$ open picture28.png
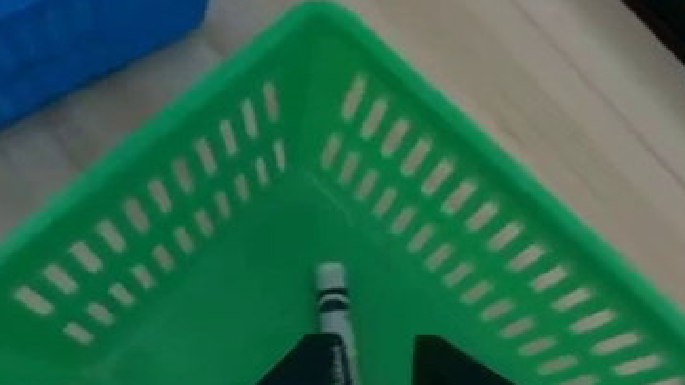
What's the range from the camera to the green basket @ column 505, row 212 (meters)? 0.143 m
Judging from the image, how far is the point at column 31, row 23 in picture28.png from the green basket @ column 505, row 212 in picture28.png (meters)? 0.116 m
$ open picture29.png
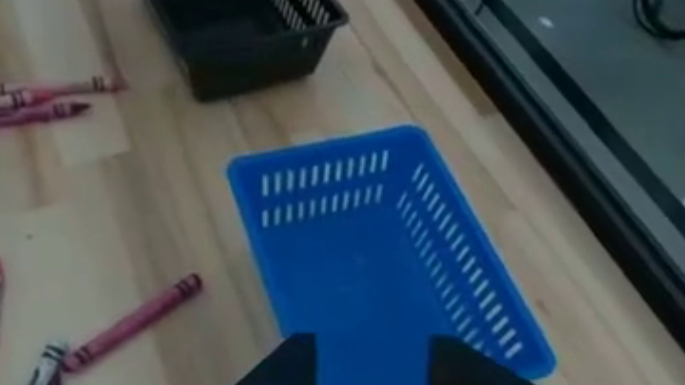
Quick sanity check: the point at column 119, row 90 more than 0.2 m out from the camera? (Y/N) Y
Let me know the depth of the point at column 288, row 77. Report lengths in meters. 0.428 m
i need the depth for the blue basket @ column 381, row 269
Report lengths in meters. 0.356 m
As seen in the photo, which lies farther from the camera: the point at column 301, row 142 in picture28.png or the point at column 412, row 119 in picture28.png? the point at column 301, row 142 in picture28.png
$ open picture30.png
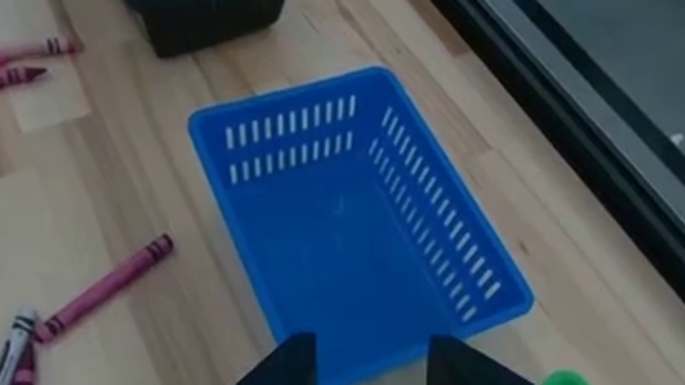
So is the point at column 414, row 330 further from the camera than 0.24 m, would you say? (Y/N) Y
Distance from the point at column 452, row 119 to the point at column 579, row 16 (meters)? 1.615 m
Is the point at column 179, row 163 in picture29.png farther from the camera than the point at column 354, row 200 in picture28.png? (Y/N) Y
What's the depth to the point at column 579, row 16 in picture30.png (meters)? 1.836 m
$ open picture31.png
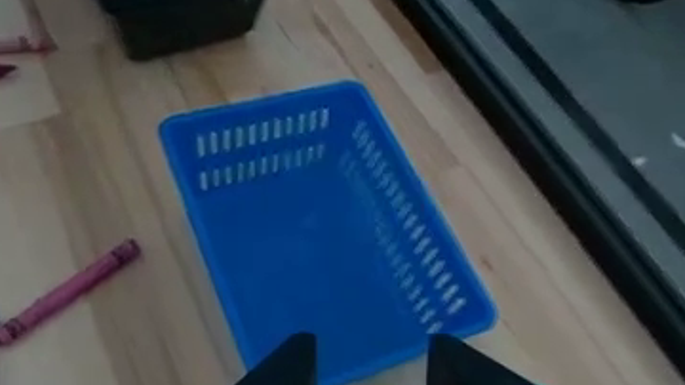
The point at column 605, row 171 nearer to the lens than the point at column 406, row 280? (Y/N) N
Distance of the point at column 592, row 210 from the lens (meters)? 0.379 m
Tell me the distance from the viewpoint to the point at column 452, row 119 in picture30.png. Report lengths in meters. 0.406 m
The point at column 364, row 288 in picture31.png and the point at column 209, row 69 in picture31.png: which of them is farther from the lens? the point at column 209, row 69 in picture31.png
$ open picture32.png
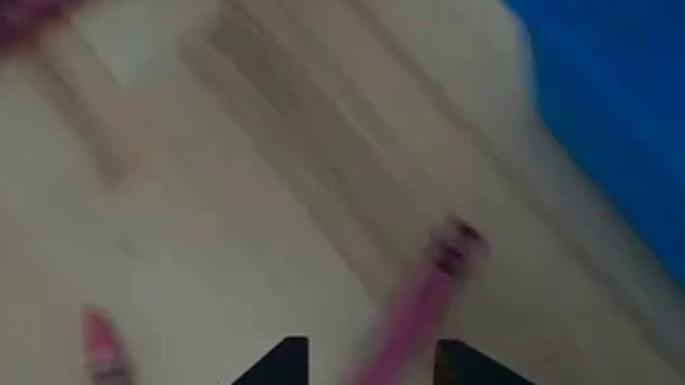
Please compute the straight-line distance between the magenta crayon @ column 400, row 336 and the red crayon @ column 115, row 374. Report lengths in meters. 0.080 m
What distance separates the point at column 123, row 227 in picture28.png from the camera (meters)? 0.134 m
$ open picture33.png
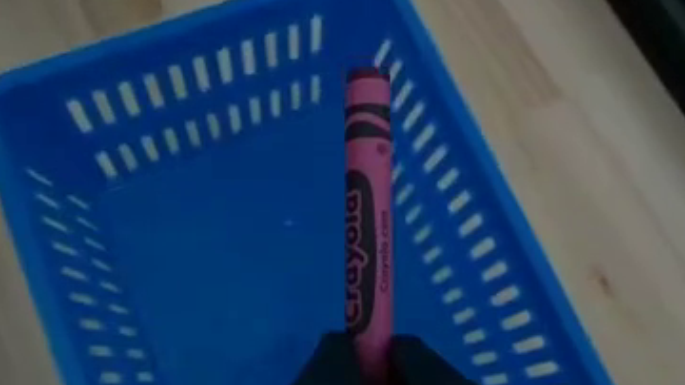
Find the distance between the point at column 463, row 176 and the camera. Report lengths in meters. 0.164 m
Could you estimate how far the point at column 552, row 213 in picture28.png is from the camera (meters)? 0.134 m
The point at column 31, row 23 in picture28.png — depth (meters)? 0.143 m
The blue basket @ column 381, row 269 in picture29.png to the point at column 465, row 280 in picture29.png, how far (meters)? 0.052 m
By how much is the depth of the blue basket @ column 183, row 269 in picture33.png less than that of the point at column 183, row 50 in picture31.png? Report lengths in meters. 0.211 m
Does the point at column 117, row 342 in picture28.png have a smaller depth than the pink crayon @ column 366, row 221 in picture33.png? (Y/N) N
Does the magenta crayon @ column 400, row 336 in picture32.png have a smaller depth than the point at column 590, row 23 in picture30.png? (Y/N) Y
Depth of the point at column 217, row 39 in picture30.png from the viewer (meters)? 0.406 m
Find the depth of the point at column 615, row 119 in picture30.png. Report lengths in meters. 1.622 m
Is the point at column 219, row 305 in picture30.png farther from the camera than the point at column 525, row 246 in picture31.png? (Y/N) N
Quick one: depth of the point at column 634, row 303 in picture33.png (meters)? 0.212 m
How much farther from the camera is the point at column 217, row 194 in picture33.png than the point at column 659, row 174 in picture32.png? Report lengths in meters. 0.085 m
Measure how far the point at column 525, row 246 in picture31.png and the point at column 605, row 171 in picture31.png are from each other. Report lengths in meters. 1.357 m
